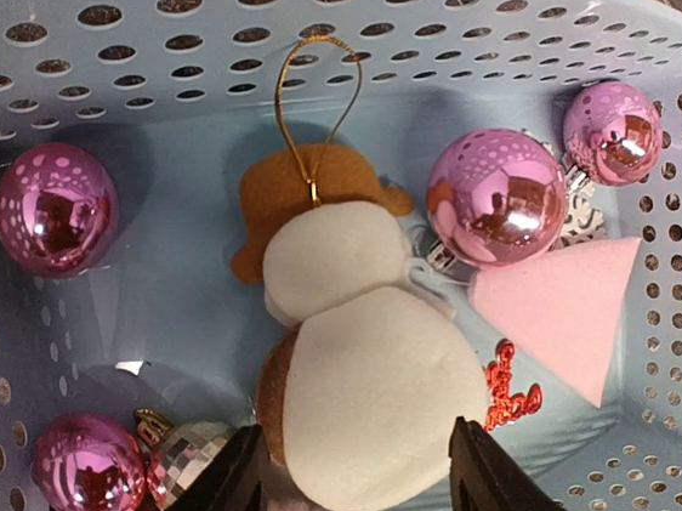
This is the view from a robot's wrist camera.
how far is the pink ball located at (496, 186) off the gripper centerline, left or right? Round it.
right: 4 cm
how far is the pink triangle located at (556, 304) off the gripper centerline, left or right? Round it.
right: 9 cm
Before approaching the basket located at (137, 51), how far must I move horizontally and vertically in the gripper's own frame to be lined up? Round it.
left: 5 cm and up: 9 cm
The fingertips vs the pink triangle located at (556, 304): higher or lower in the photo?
lower
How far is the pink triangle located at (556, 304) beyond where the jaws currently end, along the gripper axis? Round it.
7 cm
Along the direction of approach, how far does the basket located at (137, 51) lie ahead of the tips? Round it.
2 cm
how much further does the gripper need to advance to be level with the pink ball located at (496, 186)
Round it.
5 cm
